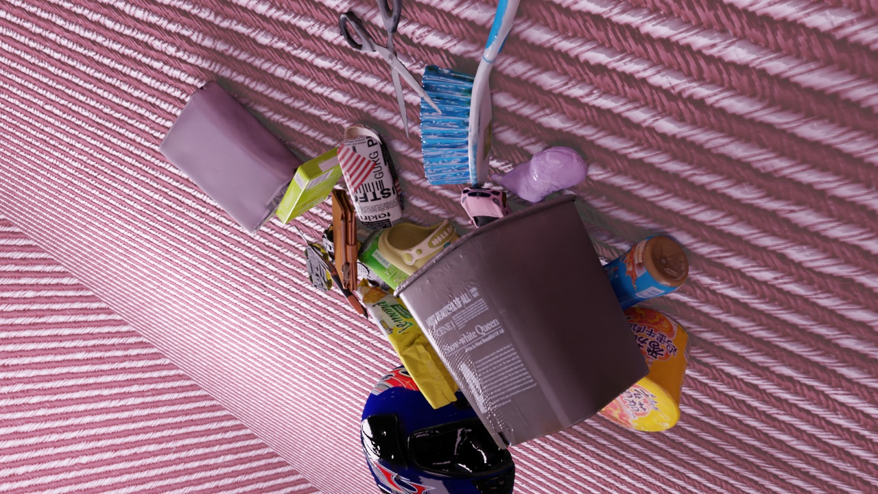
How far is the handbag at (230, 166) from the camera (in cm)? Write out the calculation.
Endpoints: (181, 111), (280, 201)
Actual size ≈ 20.6 cm
Apparent size = √((280 − 181)² + (201 − 111)²) = 134 px
Focal length ≈ 630 px
Distance = focal length × actual size ÷ apparent size = 630 × 20.6 ÷ 134 = 96.9 cm
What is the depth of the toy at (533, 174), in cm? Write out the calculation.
Endpoints: (508, 190), (582, 157)
Actual size ≈ 9.2 cm
Apparent size = √((582 − 508)² + (190 − 157)²) = 81 px
Distance = focal length × actual size ÷ apparent size = 630 × 9.2 ÷ 81 = 71.6 cm
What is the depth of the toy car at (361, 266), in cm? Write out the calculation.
Endpoints: (328, 226), (391, 290)
Actual size ≈ 15.2 cm
Apparent size = √((391 − 328)² + (290 − 226)²) = 90 px
Distance = focal length × actual size ÷ apparent size = 630 × 15.2 ÷ 90 = 106.4 cm
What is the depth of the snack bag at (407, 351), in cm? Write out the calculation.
Endpoints: (365, 279), (448, 404)
Actual size ≈ 25.7 cm
Apparent size = √((448 − 365)² + (404 − 279)²) = 150 px
Distance = focal length × actual size ÷ apparent size = 630 × 25.7 ÷ 150 = 107.9 cm
